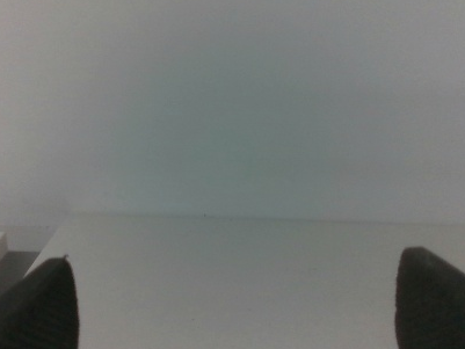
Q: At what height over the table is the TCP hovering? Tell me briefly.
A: The tips are 21.5 centimetres up.
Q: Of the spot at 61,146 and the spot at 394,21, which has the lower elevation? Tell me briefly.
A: It's the spot at 61,146.
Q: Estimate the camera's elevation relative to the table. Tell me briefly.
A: The camera is at 27.9 centimetres.
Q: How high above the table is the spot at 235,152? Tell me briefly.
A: It's 8.8 centimetres up.
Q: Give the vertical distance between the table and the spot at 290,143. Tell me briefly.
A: Its height is 10.1 centimetres.
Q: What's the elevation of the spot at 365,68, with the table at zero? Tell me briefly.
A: Its height is 19.5 centimetres.
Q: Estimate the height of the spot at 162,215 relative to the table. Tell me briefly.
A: Its height is 0.0 centimetres.
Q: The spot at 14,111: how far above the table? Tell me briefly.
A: Its height is 13.1 centimetres.
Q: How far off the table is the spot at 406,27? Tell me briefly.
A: Its height is 24.1 centimetres.
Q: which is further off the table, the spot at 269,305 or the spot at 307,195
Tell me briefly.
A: The spot at 307,195 is higher.
